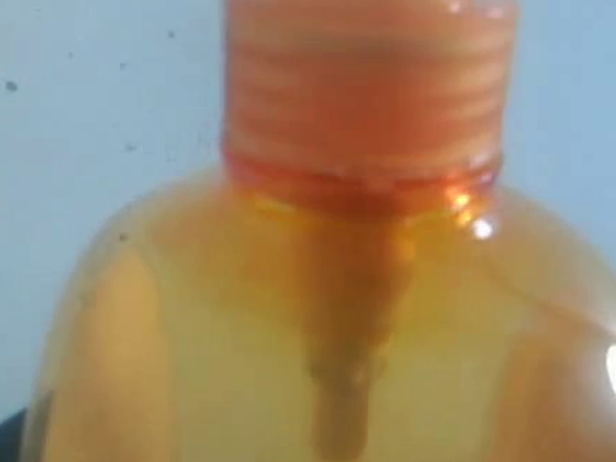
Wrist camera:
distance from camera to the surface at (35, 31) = 14.3 inches
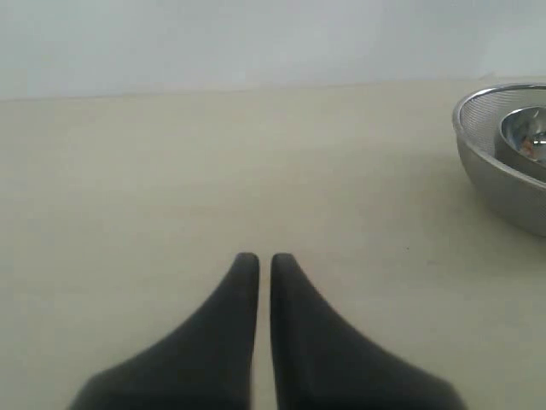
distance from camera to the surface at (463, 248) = 14.0 inches
